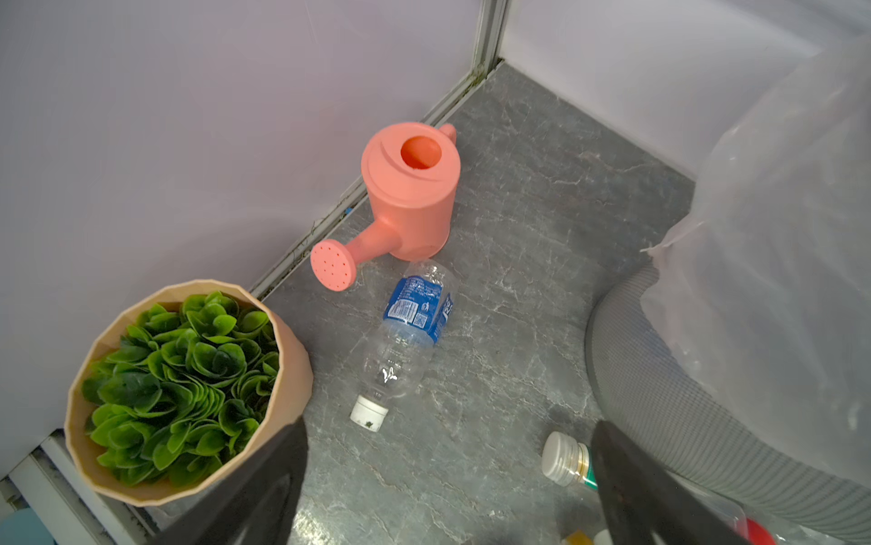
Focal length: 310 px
Imagine arms parked at each side of the frame. Which arm, right or left, would need to stretch less to reach the beige pot seen at (291,390)? Return JSON. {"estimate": "left"}
If a printed copy of the photo were rotated by 180 degrees twice, where would the beige pot seen at (291,390) be, right or left? Return JSON. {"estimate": "left"}
